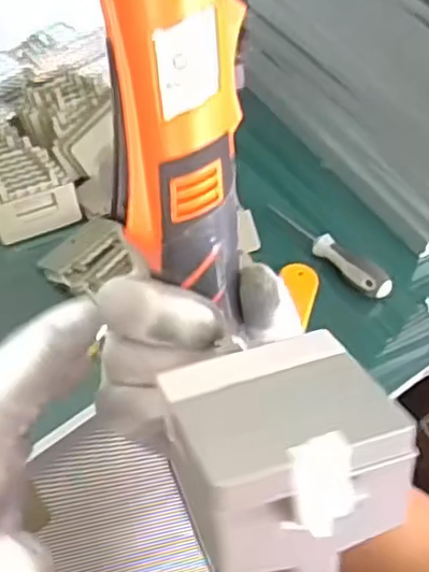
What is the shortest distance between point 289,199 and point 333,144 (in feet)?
0.41

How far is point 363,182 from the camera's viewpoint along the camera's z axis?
77.4 centimetres

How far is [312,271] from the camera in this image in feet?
2.33

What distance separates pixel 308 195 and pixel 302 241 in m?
0.16

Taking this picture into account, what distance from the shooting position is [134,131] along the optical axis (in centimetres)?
24.3

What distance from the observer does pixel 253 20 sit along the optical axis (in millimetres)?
817

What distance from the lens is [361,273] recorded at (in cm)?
68.9

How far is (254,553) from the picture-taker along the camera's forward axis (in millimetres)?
198

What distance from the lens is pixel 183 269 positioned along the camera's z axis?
26.5 centimetres

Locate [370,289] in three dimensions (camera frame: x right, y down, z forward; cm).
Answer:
(14.7, 0.6, 68.5)

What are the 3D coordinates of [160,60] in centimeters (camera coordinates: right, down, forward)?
(-1.7, -6.8, 22.9)

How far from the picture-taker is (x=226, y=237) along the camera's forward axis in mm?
271

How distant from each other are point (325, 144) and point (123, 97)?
59.2 cm

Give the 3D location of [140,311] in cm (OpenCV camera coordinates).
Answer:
(-2.8, 1.0, 26.0)

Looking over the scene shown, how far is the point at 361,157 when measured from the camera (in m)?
0.77

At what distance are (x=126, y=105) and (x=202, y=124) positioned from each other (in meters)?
0.03
